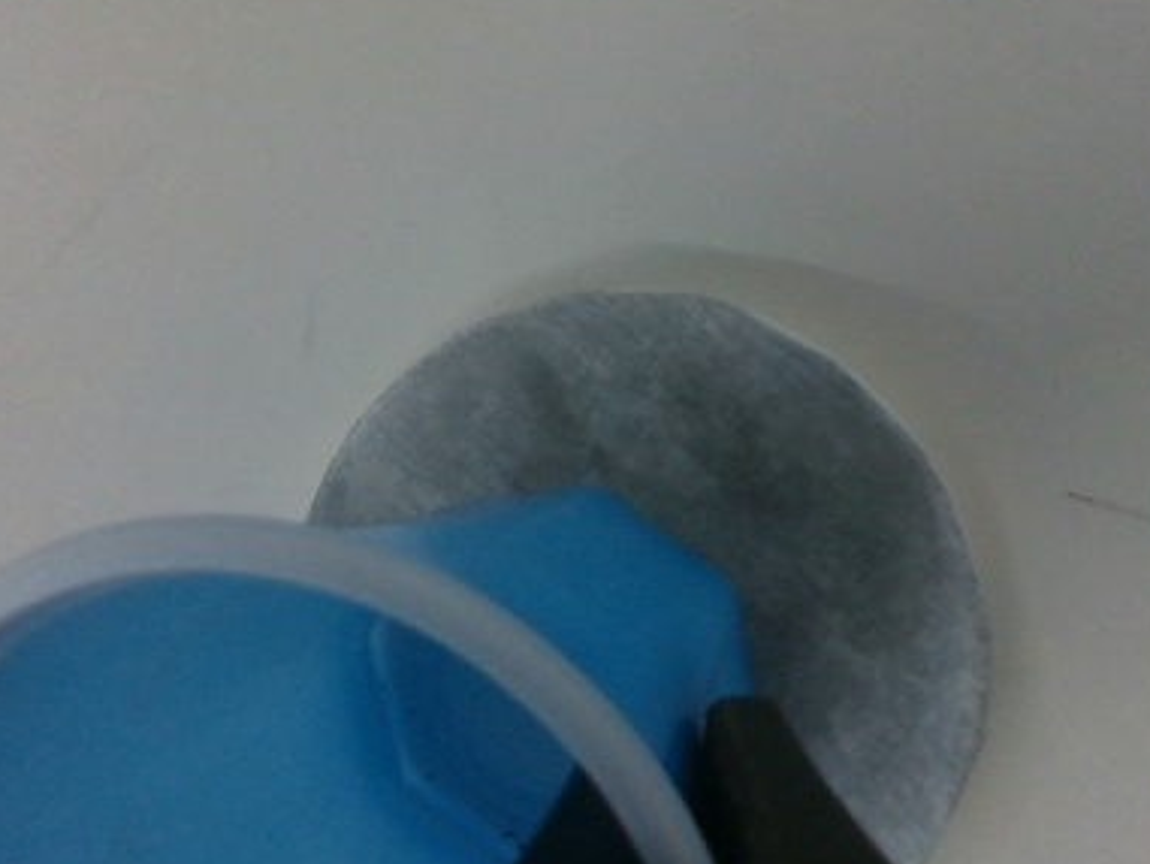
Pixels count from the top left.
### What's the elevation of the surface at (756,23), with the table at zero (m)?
It's 0.000 meters up.

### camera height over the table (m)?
It's 0.170 meters up.

